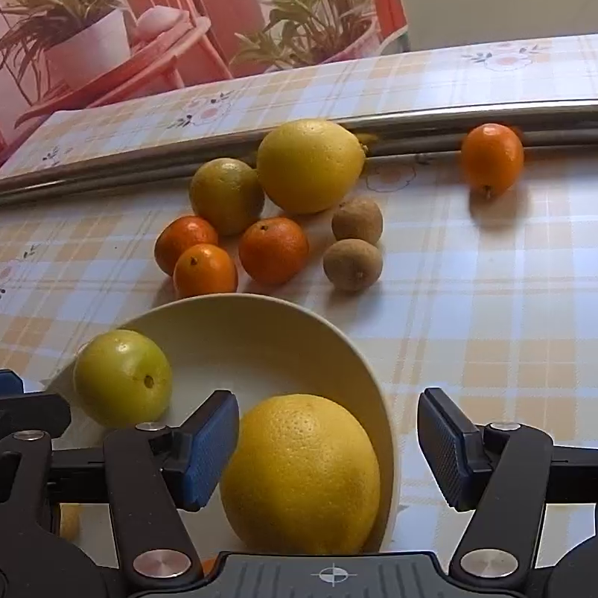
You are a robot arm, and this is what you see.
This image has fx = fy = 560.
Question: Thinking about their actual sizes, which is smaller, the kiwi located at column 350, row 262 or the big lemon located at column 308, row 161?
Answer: The kiwi.

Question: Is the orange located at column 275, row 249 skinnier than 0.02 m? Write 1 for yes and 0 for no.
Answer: 0

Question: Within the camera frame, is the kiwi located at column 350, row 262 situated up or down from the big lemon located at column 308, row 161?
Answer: Down.

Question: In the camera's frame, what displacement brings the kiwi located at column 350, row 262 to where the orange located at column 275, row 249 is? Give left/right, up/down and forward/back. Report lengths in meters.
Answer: Left by 0.039 m / up by 0.007 m / forward by 0.018 m.

